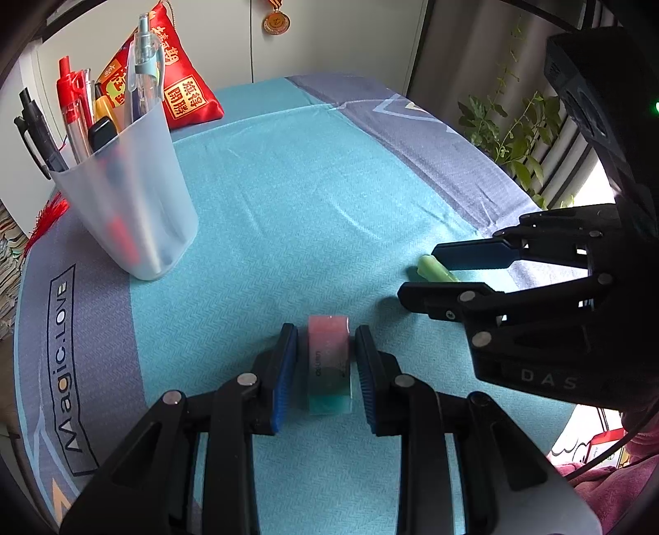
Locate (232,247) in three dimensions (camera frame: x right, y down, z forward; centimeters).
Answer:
(-6.2, -1.4, 15.3)

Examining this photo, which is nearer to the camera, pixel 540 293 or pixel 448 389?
pixel 540 293

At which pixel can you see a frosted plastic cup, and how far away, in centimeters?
(135, 197), 9.2 centimeters

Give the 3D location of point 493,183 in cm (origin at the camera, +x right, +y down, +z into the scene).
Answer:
(18.1, -9.4, 22.7)

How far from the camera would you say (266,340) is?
12.2 cm

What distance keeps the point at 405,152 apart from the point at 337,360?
21.5 centimetres

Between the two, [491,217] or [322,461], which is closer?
[322,461]

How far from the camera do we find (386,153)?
0.743ft

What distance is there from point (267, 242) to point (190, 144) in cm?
16.7

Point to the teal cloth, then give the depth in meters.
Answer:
[308,197], 0.181 meters

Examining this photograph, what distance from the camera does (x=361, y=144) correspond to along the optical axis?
0.231 meters

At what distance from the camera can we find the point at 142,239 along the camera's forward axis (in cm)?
11.0

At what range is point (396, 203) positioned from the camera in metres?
0.187

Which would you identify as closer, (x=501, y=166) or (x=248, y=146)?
(x=248, y=146)

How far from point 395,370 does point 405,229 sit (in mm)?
114

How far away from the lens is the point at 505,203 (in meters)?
0.209

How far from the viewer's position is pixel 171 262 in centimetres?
13.7

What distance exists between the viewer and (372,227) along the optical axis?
17.1cm

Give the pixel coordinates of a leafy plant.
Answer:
[506,136]

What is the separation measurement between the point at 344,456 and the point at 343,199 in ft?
0.541

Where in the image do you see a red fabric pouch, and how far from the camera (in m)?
[185, 94], 0.197 m
